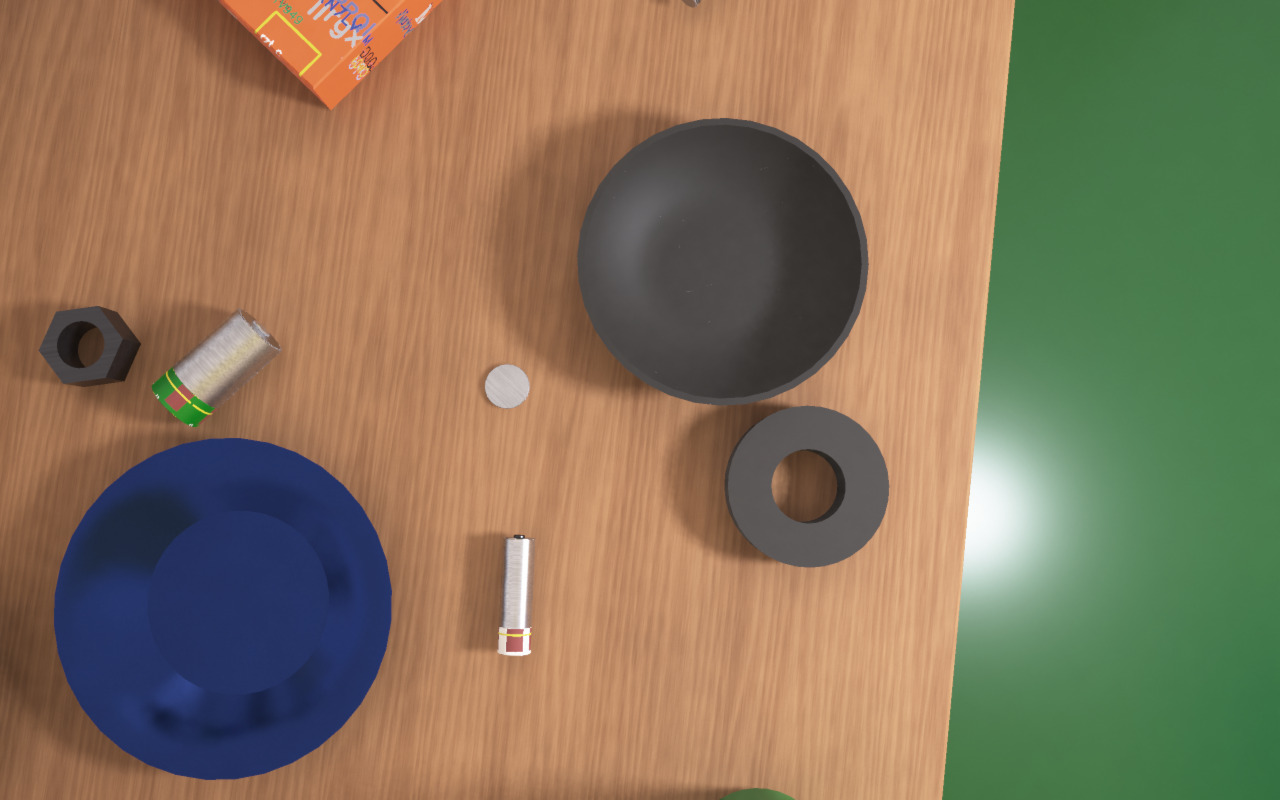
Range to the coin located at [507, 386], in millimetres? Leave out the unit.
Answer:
465
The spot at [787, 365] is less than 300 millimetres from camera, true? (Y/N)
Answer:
N
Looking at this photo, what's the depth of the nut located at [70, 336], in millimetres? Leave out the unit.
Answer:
460
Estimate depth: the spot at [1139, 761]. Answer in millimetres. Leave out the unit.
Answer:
1066
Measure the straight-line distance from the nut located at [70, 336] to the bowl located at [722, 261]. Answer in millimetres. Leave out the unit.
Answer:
293
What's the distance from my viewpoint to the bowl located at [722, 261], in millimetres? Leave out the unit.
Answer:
468
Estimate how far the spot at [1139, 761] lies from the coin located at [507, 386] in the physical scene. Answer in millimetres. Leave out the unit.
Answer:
914
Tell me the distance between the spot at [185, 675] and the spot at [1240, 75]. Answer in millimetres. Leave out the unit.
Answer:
1180
